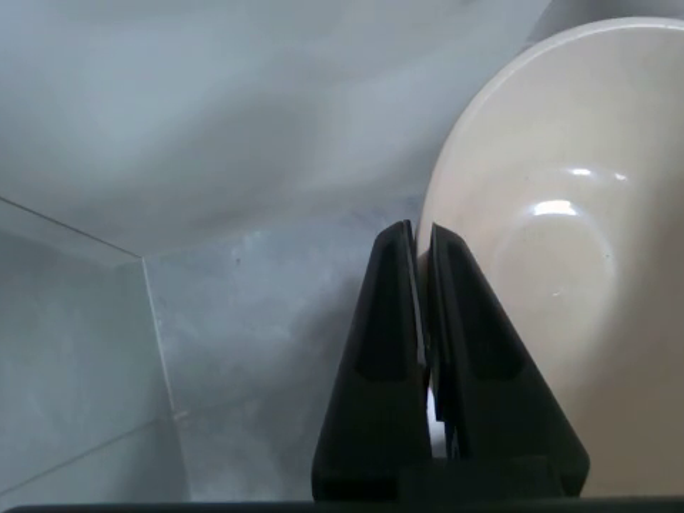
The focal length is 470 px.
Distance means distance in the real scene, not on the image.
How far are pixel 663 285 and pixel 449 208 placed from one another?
9.1cm

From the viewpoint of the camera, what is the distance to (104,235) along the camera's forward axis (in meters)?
0.47

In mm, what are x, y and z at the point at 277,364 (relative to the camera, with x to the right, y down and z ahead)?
(-94, 158, 696)

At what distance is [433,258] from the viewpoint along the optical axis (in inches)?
4.07

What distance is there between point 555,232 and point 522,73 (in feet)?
0.21

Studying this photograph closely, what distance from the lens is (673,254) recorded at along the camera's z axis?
0.15m

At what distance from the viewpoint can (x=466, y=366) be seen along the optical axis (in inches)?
3.12

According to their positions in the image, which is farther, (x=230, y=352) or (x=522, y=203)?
(x=230, y=352)

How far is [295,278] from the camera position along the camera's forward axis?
0.71 metres

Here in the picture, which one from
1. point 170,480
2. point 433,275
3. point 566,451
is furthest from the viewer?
point 170,480

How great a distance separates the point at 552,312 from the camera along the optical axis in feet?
0.52

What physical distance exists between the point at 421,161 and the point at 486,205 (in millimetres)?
368

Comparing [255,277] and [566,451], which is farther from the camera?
[255,277]

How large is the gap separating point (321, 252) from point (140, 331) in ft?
0.88

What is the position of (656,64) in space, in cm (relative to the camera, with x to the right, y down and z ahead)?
(8.7, -5.4, 12.2)

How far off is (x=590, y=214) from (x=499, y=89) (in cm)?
7.1

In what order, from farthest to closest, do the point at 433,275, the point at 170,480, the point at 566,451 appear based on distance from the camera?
the point at 170,480
the point at 433,275
the point at 566,451

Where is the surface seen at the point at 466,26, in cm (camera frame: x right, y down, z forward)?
(7.2, -13.3, 26.4)

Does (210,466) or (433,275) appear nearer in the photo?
(433,275)

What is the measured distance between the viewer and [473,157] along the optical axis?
0.13 metres

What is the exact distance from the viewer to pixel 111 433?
1.657ft

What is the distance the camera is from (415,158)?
1.604 feet

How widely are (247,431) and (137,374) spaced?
0.18m
